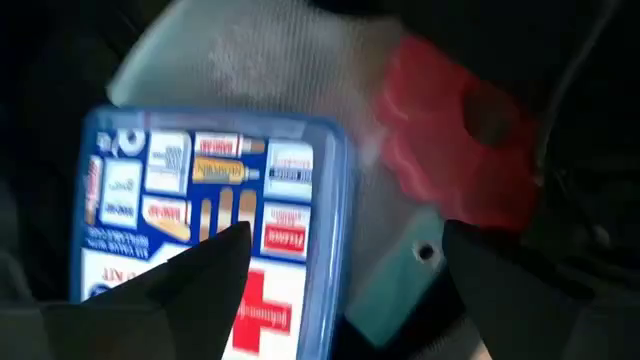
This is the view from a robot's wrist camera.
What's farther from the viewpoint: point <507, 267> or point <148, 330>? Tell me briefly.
Checking point <507, 267> against point <148, 330>, the farther from the camera turns out to be point <507, 267>.

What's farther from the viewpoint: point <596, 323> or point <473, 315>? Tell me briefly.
Checking point <596, 323> against point <473, 315>, the farther from the camera turns out to be point <473, 315>.

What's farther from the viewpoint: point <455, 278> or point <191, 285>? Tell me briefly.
Checking point <455, 278> against point <191, 285>, the farther from the camera turns out to be point <455, 278>.

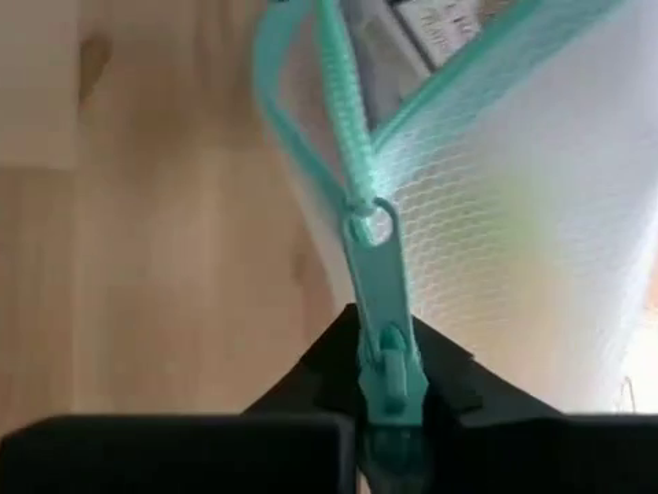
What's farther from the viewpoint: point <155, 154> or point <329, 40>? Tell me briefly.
Checking point <155, 154> against point <329, 40>, the farther from the camera turns out to be point <155, 154>.

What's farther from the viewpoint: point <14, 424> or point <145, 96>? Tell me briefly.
Checking point <14, 424> against point <145, 96>, the farther from the camera turns out to be point <145, 96>.

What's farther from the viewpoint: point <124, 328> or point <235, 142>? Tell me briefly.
Checking point <124, 328> against point <235, 142>, the farther from the camera turns out to be point <235, 142>.

